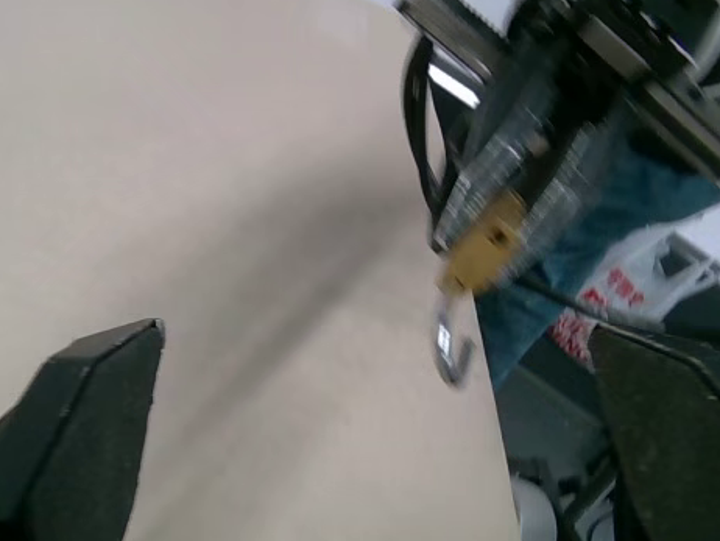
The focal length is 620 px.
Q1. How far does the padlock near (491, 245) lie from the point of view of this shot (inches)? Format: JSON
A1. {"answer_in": 5.3}

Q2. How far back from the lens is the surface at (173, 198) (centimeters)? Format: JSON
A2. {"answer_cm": 30.4}

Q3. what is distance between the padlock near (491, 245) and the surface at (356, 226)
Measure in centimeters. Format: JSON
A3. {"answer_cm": 22.6}

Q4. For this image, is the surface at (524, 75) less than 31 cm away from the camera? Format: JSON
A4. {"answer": true}

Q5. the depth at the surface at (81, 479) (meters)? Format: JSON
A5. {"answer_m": 0.066}

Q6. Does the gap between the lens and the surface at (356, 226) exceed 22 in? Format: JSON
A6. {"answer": false}

